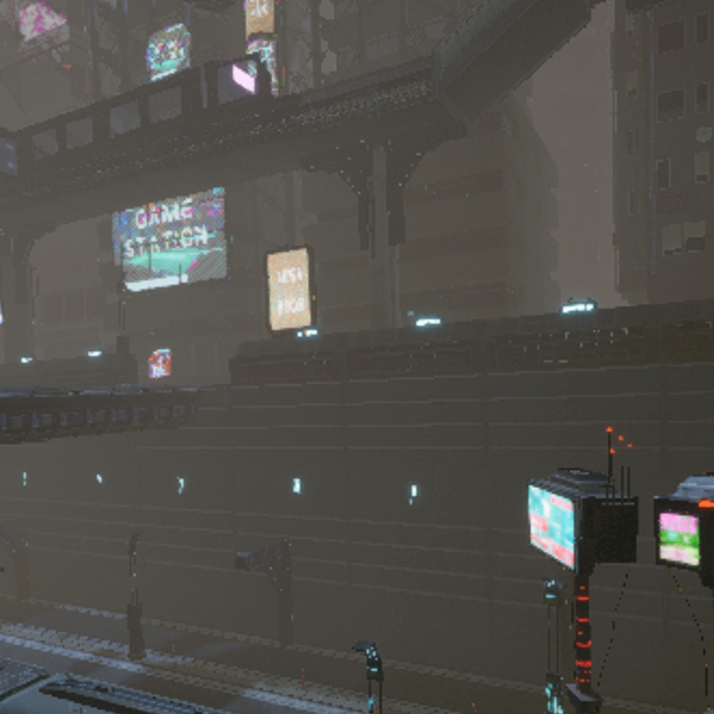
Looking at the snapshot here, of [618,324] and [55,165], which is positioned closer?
[618,324]

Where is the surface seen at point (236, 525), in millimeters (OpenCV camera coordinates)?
(-5851, 8115, 31824)

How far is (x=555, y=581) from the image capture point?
841 inches

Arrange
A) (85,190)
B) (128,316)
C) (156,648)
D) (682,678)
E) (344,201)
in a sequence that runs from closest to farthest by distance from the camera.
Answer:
(682,678)
(156,648)
(85,190)
(344,201)
(128,316)

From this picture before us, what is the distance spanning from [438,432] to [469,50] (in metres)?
15.0

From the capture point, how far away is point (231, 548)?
32.1m

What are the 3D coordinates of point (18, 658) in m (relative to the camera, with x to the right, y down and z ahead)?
(-15.31, 13.66, 28.22)

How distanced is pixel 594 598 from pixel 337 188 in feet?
88.2

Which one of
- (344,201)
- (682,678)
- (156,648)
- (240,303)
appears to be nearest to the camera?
(682,678)

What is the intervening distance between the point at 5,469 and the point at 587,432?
32388mm

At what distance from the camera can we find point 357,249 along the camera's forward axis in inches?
1638

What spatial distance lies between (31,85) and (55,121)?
2728cm

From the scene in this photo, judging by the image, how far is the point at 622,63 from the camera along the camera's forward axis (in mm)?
39912

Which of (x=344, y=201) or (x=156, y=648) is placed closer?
(x=156, y=648)

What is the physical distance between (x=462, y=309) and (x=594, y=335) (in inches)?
506

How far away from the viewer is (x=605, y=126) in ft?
287

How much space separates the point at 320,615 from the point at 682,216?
24.4 metres

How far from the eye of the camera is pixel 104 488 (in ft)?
117

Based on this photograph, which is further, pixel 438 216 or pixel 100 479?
pixel 438 216

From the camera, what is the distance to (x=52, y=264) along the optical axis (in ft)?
190

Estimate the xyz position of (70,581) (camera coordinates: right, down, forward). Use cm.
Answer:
(-1642, 1284, 3651)

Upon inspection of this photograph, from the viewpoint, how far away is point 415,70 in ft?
96.2

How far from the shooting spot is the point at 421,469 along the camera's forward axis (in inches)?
1123
